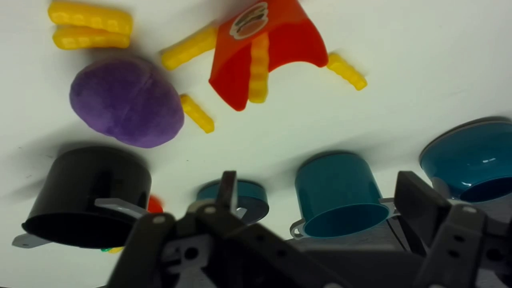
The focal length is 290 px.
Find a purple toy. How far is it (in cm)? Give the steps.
Location: (128, 100)
Edge pixels: (113, 137), (146, 60)
Size in pixels = √((146 − 113)² + (137 − 60)²) = 84 px
Actual size ≈ 6.9 cm
Depth = focal length × actual size ÷ size in pixels = 290 × 6.9 ÷ 84 = 23.8 cm
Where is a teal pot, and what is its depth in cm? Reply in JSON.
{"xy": [338, 184], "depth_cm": 37.4}
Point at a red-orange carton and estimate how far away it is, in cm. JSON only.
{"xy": [286, 44], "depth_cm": 20.4}
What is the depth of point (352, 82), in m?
0.29
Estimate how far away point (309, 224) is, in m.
0.43
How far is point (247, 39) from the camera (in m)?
0.19
